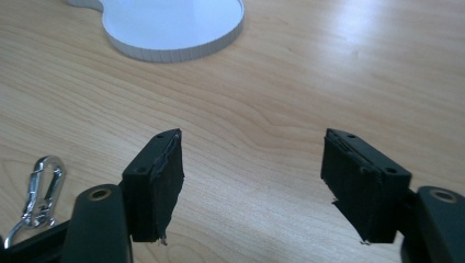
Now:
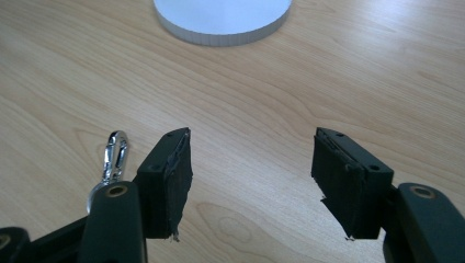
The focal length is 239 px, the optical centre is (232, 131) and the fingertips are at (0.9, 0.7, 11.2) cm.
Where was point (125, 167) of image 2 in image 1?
[58, 197]
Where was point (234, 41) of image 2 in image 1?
[186, 55]
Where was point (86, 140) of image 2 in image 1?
[14, 171]
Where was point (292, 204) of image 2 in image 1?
[251, 221]
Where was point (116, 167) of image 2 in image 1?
[46, 197]
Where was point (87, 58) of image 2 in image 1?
[26, 82]
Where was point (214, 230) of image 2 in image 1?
[161, 261]
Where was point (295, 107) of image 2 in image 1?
[251, 117]
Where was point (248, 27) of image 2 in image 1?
[199, 41]
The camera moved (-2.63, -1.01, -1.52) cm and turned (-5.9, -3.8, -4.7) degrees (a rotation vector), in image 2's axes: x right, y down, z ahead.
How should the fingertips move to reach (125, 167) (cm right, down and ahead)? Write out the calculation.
Same point in image 1: (58, 197)
Lens distortion: small
Corrected for the turn = (58, 197) rotated by (5.9, 3.8, 4.7) degrees = (81, 156)
Disparity in x = 81 − 125 = -44 px
Pixels from centre = 81 − 232 = -151 px
Depth = (focal length × move right − pixels from centre × move ahead) / disparity = (239 × (-2.63) − (-151) × (-1.52)) / (-44) = (-628.57 − 229.52) / (-44) = -858.09 / (-44) = 19.5 cm
Right of the camera = (x − centre x) × depth / focal length = (125 − 232) × 19.5 / 239 = -8.7 cm
Down from the camera = (y − centre y) × depth / focal length = (167 − 131) × 19.5 / 239 = 2.9 cm
From the fingertips = (right, down, depth) − fingertips = (-8.7, 2.9, 19.5) − (0.9, 0.7, 11.2) = (-9.6, 2.2, 8.3) cm
If I closed now, would that point be between the fingertips? no
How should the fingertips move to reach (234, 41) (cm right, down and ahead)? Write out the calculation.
Same point in image 1: (186, 55)
Lens distortion: small
Corrected for the turn = (186, 55) rotated by (5.9, 3.8, 4.7) degrees = (208, 25)
Disparity in x = 208 − 234 = -26 px
Pixels from centre = 208 − 232 = -24 px
Depth = (focal length × move right − pixels from centre × move ahead) / disparity = (239 × (-2.63) − (-24) × (-1.52)) / (-26) = (-628.57 − 36.48) / (-26) = -665.05 / (-26) = 25.6 cm
Right of the camera = (x − centre x) × depth / focal length = (234 − 232) × 25.6 / 239 = 0.2 cm
Down from the camera = (y − centre y) × depth / focal length = (41 − 131) × 25.6 / 239 = -9.6 cm
From the fingertips = (right, down, depth) − fingertips = (0.2, -9.6, 25.6) − (0.9, 0.7, 11.2) = (-0.7, -10.3, 14.4) cm
If I closed now, would that point be between the fingertips? no
